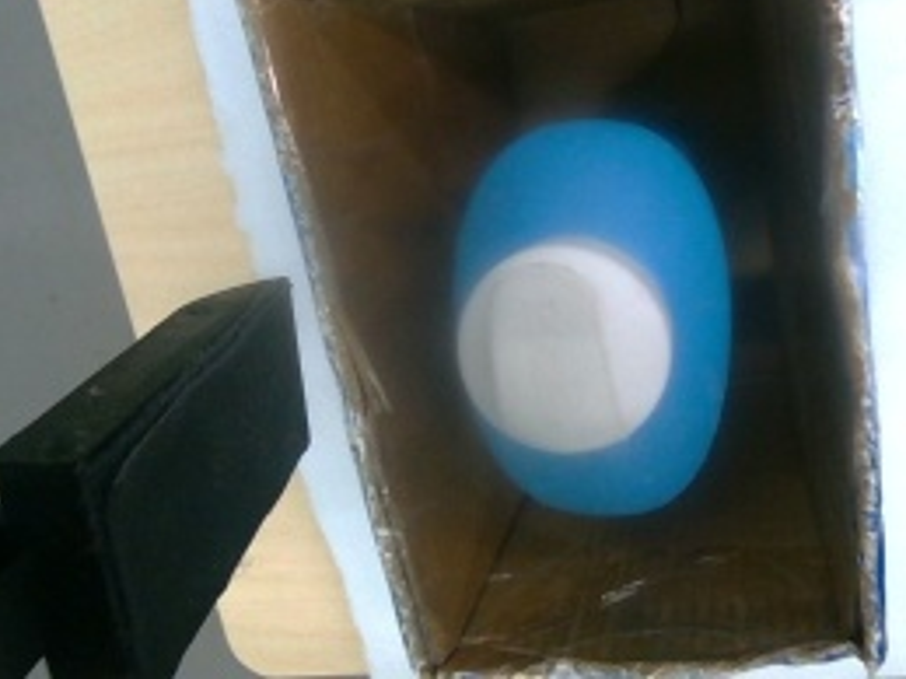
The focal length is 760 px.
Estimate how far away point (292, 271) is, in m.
0.341
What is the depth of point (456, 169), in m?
0.222
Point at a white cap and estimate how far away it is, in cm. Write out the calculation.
Location: (564, 327)
Edge pixels: (459, 346), (669, 346)
Size in the image = 669 - 459 = 210 px
Physical size ≈ 3.1 cm
Depth = focal length * physical size / size in the image = 760 * 3.1 / 210 = 11.2 cm
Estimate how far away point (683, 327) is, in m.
0.128
